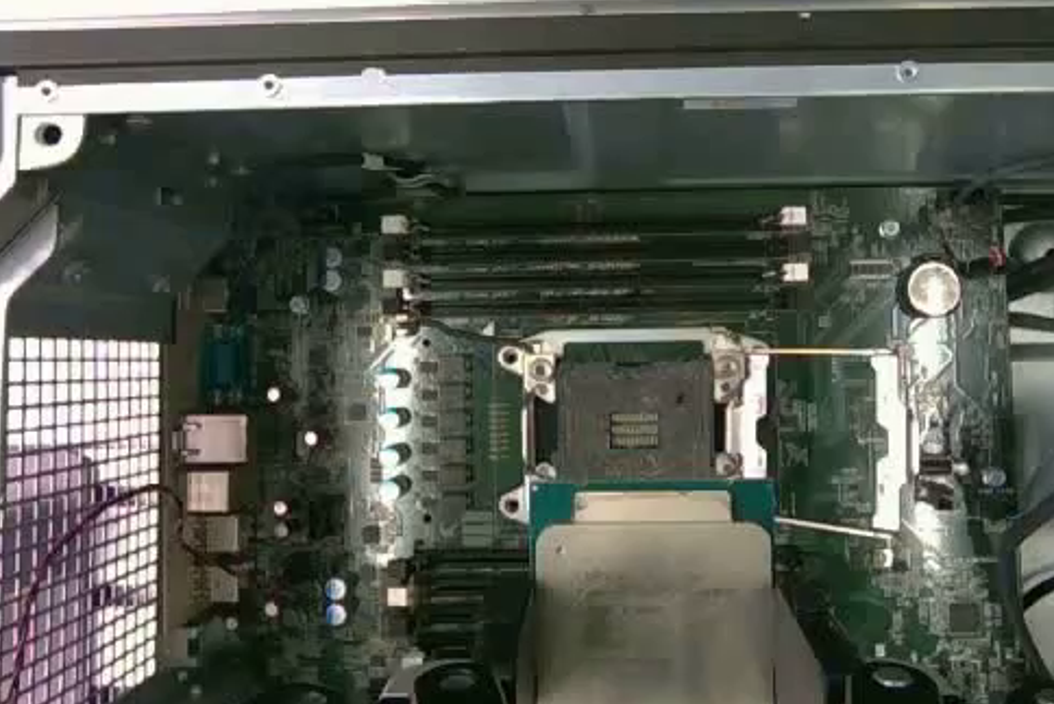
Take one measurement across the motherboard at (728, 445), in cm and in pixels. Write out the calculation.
Physical size ≈ 28.2 cm
Opposite edges: (247, 444), (1009, 447)
Apparent size = √((1009 - 247)² + (447 - 444)²) = 762 px
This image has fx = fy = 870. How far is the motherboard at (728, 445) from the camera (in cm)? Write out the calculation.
Distance = focal length × physical size / apparent size = 870 × 28.2 / 762 = 32.2 cm
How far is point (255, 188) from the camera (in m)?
0.306
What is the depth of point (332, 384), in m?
0.331
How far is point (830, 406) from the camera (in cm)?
32.7
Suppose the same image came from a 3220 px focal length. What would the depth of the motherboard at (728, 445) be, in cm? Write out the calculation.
Distance = focal length × physical size / apparent size = 3220 × 28.2 / 762 = 119.2 cm
